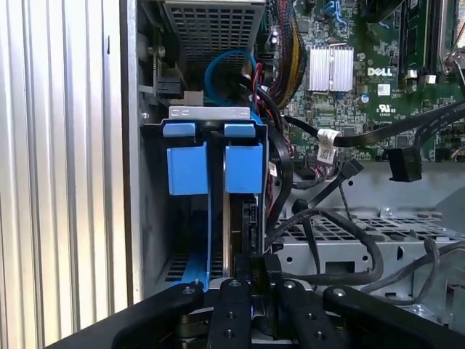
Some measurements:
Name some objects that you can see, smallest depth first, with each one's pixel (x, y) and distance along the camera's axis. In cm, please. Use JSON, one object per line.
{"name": "black cable connector", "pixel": [405, 163], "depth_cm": 11.0}
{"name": "black cable", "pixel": [424, 132], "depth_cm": 14.1}
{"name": "silver heatsink", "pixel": [205, 29], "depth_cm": 17.2}
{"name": "black cable", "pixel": [431, 247], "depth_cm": 19.0}
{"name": "black cable", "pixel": [277, 140], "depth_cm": 19.8}
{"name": "black cable", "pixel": [407, 270], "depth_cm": 21.3}
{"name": "black cable", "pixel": [270, 104], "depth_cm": 21.3}
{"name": "blue cable", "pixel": [209, 89], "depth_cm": 21.6}
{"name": "black cable", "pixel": [308, 229], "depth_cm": 23.0}
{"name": "silver heatsink", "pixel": [330, 67], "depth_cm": 28.3}
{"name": "black cable", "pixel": [303, 185], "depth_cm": 29.2}
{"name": "green motherboard", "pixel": [379, 97], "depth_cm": 29.4}
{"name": "corrugated metal panel", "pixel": [63, 265], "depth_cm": 31.0}

